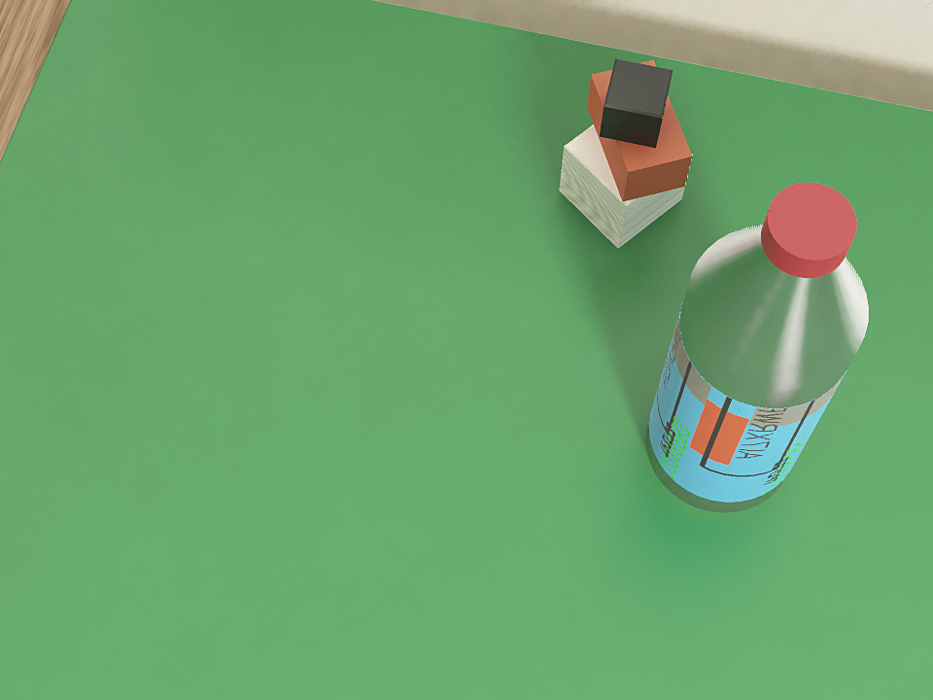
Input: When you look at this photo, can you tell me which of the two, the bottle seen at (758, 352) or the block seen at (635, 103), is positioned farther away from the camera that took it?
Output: My answer is the block.
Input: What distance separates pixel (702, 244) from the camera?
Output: Roughly 73.8 centimeters from the viewpoint.
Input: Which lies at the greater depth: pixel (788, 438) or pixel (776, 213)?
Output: That's pixel (788, 438).
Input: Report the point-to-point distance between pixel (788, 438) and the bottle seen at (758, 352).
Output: Straight line: 7.4 centimeters.
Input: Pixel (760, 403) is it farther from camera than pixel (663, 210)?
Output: no
